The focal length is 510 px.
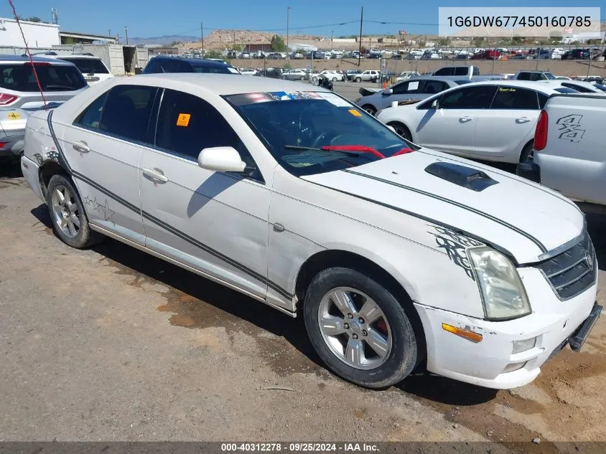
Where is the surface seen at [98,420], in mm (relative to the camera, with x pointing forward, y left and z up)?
(2729, 1102, -1042)

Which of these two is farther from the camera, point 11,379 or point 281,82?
point 281,82

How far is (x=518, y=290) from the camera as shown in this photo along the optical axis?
2.53 metres

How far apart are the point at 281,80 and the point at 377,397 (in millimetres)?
2693

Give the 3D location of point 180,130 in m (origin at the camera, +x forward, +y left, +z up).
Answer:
(3.73, 0.90, 0.71)

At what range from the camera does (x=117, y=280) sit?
14.5 ft

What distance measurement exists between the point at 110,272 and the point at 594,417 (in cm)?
386

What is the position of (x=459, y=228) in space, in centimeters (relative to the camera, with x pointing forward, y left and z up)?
(261, -80, -1)

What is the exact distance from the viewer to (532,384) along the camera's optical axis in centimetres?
315

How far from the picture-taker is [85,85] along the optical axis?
839 cm

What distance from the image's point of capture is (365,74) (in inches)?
1773

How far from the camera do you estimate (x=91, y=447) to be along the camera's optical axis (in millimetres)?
2550

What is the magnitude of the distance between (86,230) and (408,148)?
9.95ft

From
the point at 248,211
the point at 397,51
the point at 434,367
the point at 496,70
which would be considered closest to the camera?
the point at 434,367

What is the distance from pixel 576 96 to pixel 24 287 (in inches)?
214

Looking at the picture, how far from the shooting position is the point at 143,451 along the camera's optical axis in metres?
2.54

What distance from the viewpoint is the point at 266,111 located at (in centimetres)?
359

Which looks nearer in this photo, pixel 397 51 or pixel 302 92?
pixel 302 92

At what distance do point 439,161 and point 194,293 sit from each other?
2228mm

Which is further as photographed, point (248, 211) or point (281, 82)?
point (281, 82)

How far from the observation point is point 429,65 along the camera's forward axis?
48179 mm

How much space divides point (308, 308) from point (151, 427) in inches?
43.5

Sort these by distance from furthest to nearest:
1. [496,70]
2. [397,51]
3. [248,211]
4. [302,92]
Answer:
[397,51] > [496,70] > [302,92] > [248,211]
